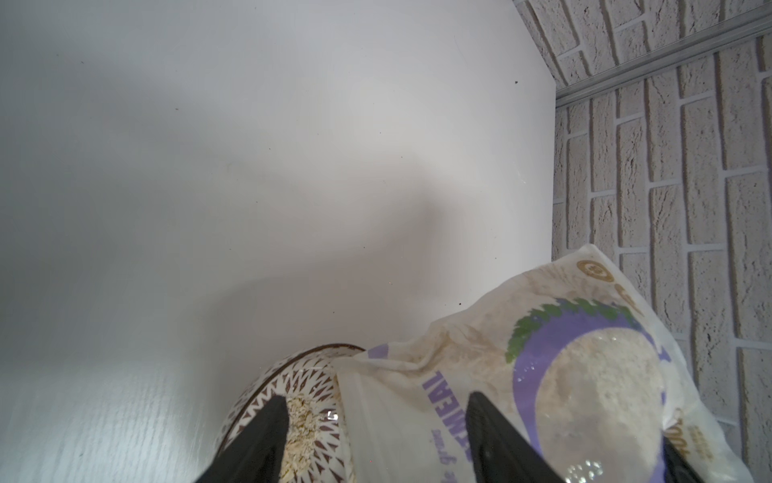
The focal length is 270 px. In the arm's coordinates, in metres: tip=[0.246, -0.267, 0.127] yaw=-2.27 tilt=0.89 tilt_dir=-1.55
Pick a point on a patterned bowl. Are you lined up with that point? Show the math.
Patterned bowl: at (292, 372)
Going straight down, the gripper lands at: (294, 354)
Gap right in the image ~ -0.001 m
Gap up in the image ~ -0.008 m
Image right, in the arm's axes = (cos(yaw), sin(yaw)) = (cos(-2.27), sin(-2.27)) = (-0.644, -0.765)
Image up, in the arm's axes = (-sin(yaw), cos(yaw)) = (0.765, -0.644)
Move = gap right * image right + gap up * image up = -0.001 * (-0.644, -0.765) + (-0.008) * (0.765, -0.644) = (-0.005, 0.006) m
New position = tip + move = (0.246, -0.267) + (-0.005, 0.006) = (0.241, -0.261) m
Distance to move = sqrt((-0.005)**2 + 0.006**2) = 0.008 m
Lined up (within 0.02 m)? 0.008 < 0.02, so yes
